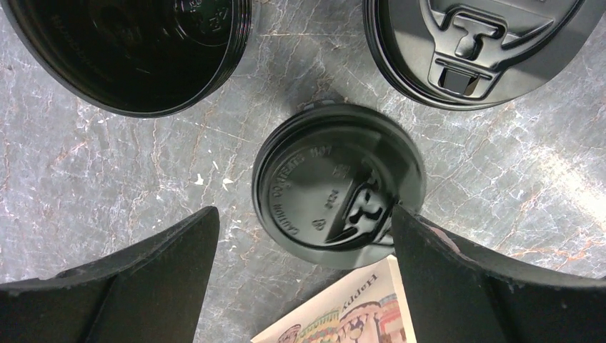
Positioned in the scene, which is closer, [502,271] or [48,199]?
[502,271]

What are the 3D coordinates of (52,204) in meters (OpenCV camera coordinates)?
(-0.246, 0.030, 0.294)

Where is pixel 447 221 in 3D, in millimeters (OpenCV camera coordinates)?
(124, 44, 274)

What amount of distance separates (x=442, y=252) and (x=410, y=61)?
70mm

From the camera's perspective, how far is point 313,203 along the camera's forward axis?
0.151 m

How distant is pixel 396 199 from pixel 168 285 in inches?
4.28

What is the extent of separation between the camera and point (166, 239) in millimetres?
99

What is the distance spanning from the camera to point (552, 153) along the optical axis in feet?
0.788

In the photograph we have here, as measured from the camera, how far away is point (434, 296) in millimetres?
98

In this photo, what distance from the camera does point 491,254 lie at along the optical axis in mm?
87

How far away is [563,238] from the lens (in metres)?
0.274

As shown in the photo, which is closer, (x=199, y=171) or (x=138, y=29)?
(x=138, y=29)

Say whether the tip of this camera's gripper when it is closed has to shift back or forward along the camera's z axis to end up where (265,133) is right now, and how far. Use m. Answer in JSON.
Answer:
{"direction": "forward", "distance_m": 0.099}

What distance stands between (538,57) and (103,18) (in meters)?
0.188

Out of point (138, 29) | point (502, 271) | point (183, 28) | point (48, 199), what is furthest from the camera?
point (48, 199)

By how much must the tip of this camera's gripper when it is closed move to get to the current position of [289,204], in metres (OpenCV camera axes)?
(-0.007, -0.003, 0.001)

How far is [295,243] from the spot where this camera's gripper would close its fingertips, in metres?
0.020

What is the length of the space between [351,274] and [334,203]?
17.4 cm

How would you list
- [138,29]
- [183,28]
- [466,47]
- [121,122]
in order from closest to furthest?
[466,47]
[138,29]
[183,28]
[121,122]

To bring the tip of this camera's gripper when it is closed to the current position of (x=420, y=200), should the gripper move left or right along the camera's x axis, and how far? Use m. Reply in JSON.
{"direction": "right", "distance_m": 0.060}

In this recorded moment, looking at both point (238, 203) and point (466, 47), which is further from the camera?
point (238, 203)

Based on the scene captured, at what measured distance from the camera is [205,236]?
12.8 centimetres

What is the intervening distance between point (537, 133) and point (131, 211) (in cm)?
35.4

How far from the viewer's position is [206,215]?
129mm

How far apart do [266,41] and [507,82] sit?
15.6cm

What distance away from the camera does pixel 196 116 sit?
0.246m

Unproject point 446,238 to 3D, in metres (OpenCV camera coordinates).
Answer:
(0.045, 0.021, 0.099)
